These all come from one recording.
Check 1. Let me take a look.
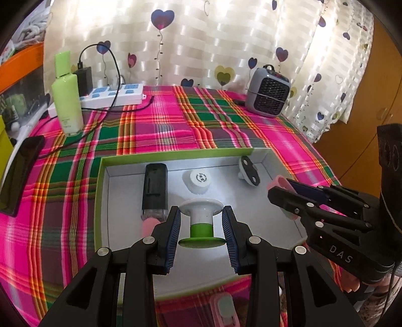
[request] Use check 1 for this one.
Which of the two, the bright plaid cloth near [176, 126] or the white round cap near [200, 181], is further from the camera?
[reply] The bright plaid cloth.
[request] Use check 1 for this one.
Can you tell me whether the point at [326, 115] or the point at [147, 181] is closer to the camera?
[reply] The point at [147, 181].
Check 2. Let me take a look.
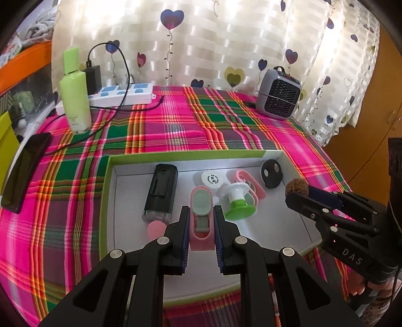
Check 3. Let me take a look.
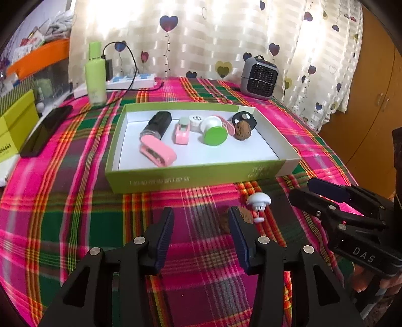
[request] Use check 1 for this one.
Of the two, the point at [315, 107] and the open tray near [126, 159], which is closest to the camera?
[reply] The open tray near [126, 159].
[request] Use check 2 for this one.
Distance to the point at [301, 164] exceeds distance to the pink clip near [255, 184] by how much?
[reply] 80 mm.
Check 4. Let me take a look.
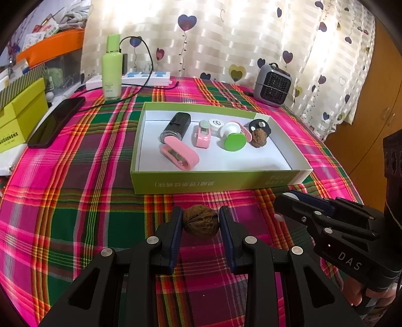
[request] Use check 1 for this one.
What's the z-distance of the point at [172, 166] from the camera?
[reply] 191 mm.
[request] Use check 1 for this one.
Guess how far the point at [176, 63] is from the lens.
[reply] 371 mm.
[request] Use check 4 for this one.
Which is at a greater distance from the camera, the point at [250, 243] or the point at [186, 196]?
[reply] The point at [186, 196].
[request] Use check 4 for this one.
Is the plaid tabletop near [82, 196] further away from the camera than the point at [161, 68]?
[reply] No.
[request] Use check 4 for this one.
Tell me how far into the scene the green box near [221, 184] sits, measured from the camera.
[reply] 161 mm.
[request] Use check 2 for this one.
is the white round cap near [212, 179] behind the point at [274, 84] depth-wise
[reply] No.
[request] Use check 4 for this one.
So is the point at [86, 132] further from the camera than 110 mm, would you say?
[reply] Yes.
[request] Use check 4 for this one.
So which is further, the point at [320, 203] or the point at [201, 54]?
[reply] The point at [201, 54].
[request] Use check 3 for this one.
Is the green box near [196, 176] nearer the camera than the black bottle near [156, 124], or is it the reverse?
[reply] The green box.
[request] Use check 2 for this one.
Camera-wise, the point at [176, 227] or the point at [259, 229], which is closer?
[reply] The point at [176, 227].
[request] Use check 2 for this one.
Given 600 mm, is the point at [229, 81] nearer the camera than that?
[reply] Yes.
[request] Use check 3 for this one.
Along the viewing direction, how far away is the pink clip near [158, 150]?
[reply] 164 mm.
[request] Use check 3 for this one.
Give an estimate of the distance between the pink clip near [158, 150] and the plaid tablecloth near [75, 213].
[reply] 118 mm.
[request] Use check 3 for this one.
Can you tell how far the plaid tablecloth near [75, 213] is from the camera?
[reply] 119 mm.
